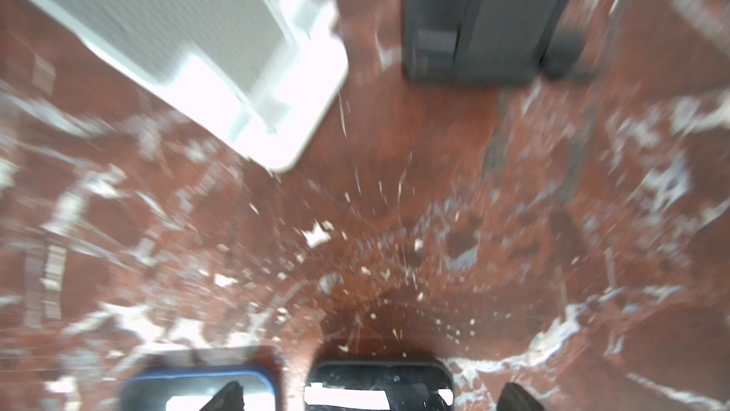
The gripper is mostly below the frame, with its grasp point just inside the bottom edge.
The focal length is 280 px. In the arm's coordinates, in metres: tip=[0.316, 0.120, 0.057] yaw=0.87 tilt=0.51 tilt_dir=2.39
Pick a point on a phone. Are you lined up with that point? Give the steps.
Phone: at (377, 407)
Where the gripper would land: (369, 347)
Error right in the image ≈ 0.004 m
Error up in the image ≈ -0.024 m
Image right, in the arm's axes = (cos(yaw), sin(yaw)) = (cos(0.87), sin(0.87)) = (0.645, 0.764)
Image up, in the arm's axes = (-sin(yaw), cos(yaw)) = (-0.764, 0.645)
Move = error right · image right + error up · image up = 0.004 · (0.645, 0.764) + (-0.024) · (-0.764, 0.645) = (0.021, -0.012) m
New position = tip + move = (0.316, 0.120) + (0.021, -0.012) = (0.337, 0.108) m
Length of the move = √(0.021² + (-0.012)²) = 0.024 m
Lined up (within 0.02 m)? 0.024 ≥ 0.02, so no
